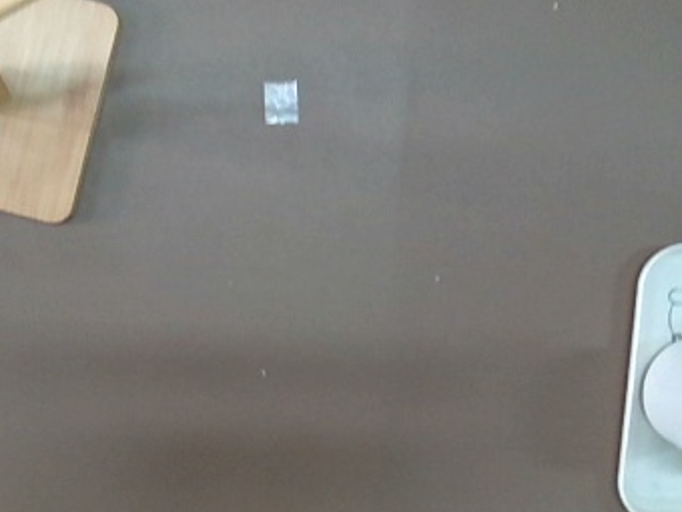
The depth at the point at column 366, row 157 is 576 mm.
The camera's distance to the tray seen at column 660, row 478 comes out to 616 mm.
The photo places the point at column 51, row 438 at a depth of 566 mm.
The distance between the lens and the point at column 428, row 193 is 583 mm.
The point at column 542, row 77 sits 586 mm from the camera.
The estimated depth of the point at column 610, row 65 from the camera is 591 mm.
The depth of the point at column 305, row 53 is 566 mm.
